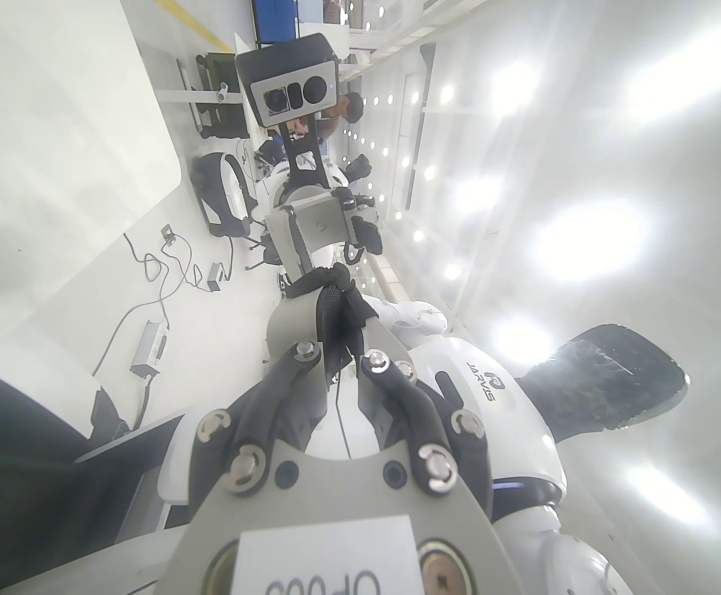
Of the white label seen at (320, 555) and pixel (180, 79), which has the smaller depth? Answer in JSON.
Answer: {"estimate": "white label seen at (320, 555)"}
